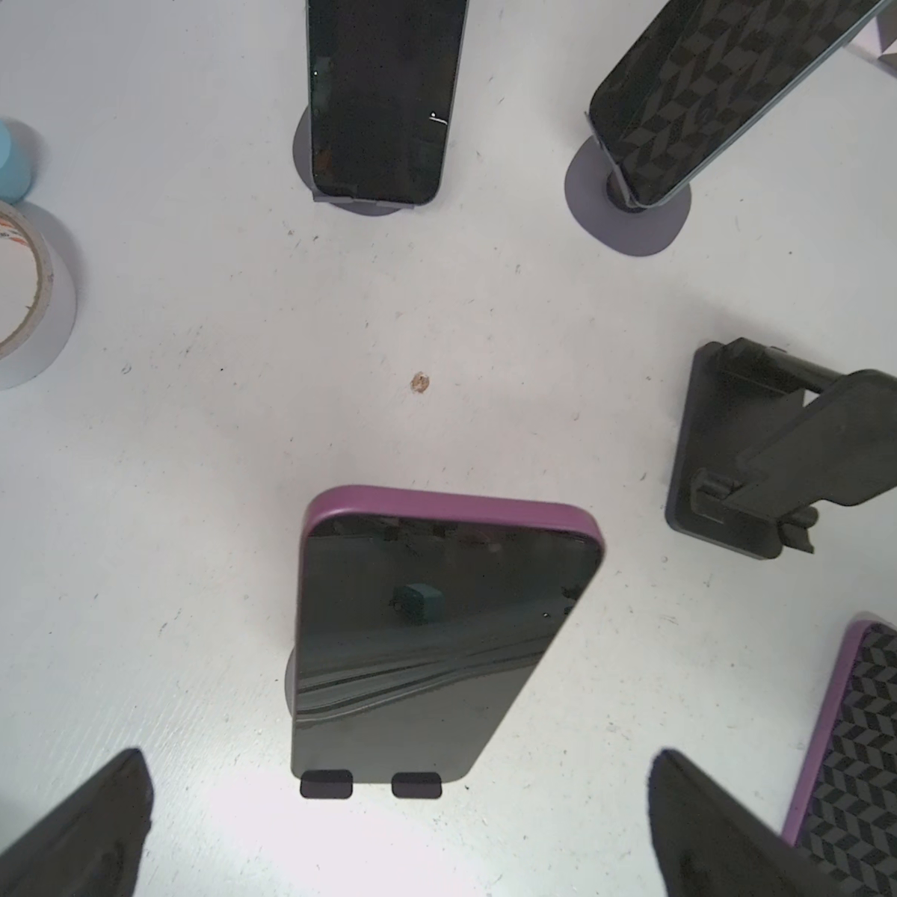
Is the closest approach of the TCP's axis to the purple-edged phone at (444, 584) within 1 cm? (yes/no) no
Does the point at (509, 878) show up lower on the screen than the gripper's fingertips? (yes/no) yes
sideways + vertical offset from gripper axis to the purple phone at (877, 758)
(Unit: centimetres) 28.2 cm right; 16.9 cm down
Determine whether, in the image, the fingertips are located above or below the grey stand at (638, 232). below
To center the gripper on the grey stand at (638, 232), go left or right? right
